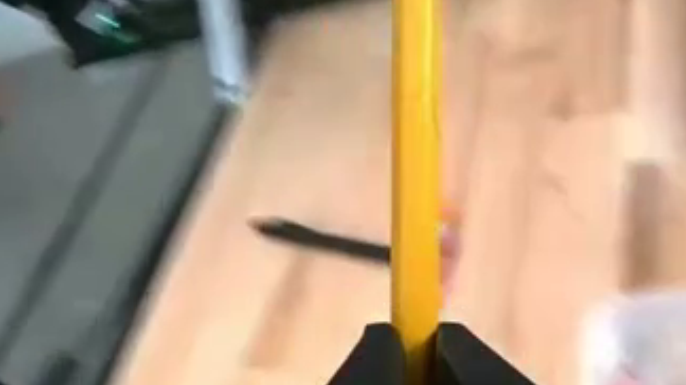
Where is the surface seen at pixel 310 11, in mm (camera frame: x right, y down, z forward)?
(-30, -167, 649)

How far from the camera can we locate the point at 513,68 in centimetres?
46.9

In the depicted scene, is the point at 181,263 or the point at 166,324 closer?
the point at 166,324

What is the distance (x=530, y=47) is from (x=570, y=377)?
0.246 meters

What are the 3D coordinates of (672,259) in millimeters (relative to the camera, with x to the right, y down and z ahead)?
(159, 32, 328)

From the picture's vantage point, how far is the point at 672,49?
414mm

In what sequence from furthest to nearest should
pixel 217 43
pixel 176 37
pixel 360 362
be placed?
1. pixel 176 37
2. pixel 217 43
3. pixel 360 362

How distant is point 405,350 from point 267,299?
35.0 cm

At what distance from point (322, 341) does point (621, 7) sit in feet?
0.961

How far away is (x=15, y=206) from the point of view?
2.731m

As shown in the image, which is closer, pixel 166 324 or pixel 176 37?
pixel 166 324

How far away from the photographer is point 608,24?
453 mm

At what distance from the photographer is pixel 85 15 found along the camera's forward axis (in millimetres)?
767

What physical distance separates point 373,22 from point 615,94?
0.238m

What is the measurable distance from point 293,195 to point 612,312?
0.255 meters

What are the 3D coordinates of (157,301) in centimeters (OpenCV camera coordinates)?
(-13.2, 7.8, 48.6)

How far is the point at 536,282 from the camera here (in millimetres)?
354

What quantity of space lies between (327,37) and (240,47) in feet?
0.266

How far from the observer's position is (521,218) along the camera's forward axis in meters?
0.385

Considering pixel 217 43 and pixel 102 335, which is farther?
pixel 217 43

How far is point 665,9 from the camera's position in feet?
1.436

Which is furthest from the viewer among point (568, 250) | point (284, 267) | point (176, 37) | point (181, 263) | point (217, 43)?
point (176, 37)

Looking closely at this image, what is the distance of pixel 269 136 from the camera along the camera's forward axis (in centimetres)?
55.1
